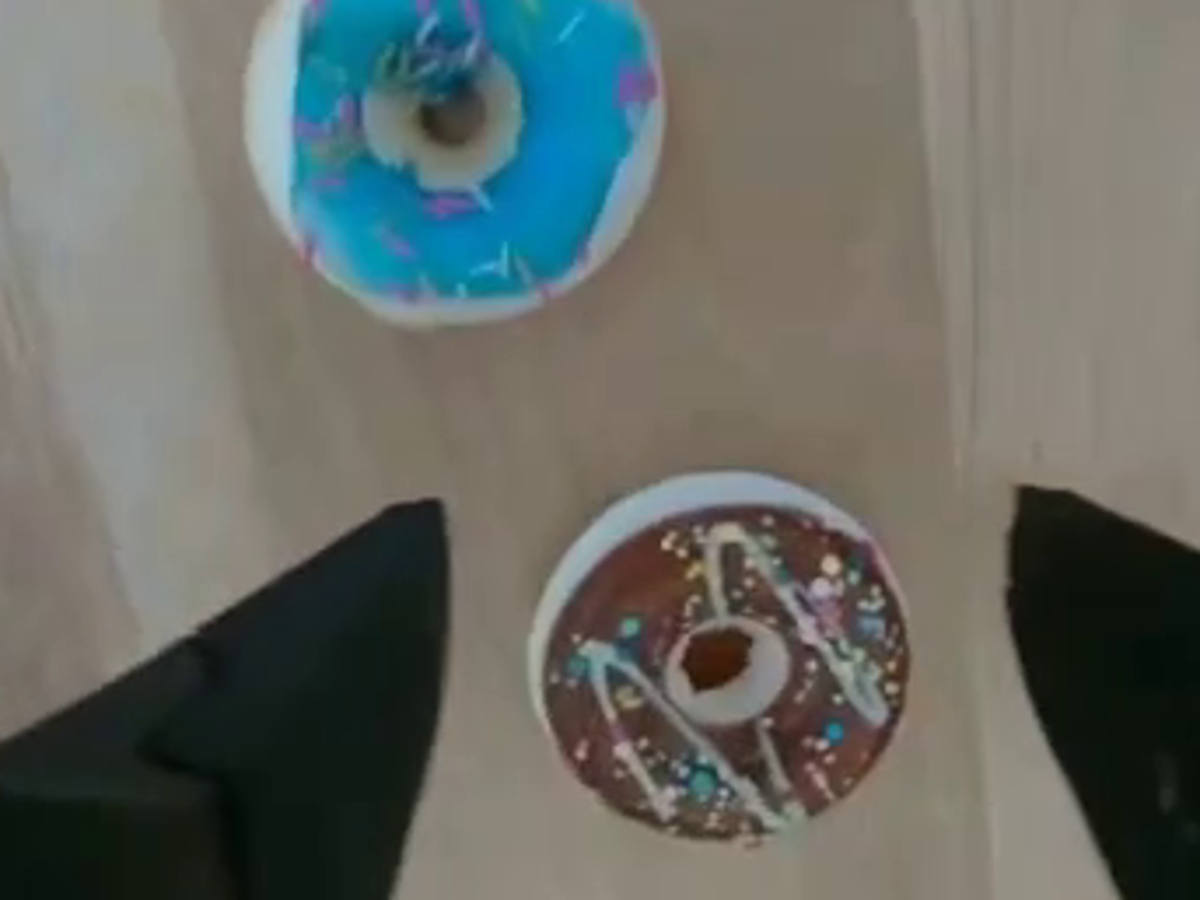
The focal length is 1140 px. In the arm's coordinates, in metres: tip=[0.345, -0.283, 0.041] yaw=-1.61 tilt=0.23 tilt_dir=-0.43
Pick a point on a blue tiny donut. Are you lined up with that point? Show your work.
Blue tiny donut: at (453, 61)
Spot straight below the gripper: (661, 421)
Error right in the picture ≈ -0.026 m
Error up in the picture ≈ 0.046 m
Picture right, in the arm's axes = (cos(yaw), sin(yaw)) = (cos(-1.61), sin(-1.61)) = (-0.039, -0.999)
Picture up, in the arm's axes = (-sin(yaw), cos(yaw)) = (0.999, -0.039)
Move = error right × picture right + error up × picture up = -0.026 × (-0.039, -0.999) + 0.046 × (0.999, -0.039) = (0.047, 0.024) m
Target = tip + move = (0.345, -0.283) + (0.047, 0.024) = (0.392, -0.259) m
Distance to move = √(0.047² + 0.024²) = 0.053 m
Lined up (within 0.02 m)? 0.053 ≥ 0.02, so no
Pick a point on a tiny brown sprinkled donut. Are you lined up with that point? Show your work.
Tiny brown sprinkled donut: at (718, 642)
Spot straight below the gripper: (661, 421)
Error right in the picture ≈ 0.006 m
Error up in the picture ≈ -0.028 m
Picture right, in the arm's axes = (cos(yaw), sin(yaw)) = (cos(-1.61), sin(-1.61)) = (-0.039, -0.999)
Picture up, in the arm's axes = (-sin(yaw), cos(yaw)) = (0.999, -0.039)
Move = error right × picture right + error up × picture up = 0.006 × (-0.039, -0.999) + (-0.028) × (0.999, -0.039) = (-0.028, -0.005) m
Target = tip + move = (0.345, -0.283) + (-0.028, -0.005) = (0.317, -0.288) m
Distance to move = √((-0.028)² + (-0.005)²) = 0.028 m
Lined up (within 0.02 m)? 0.028 ≥ 0.02, so no
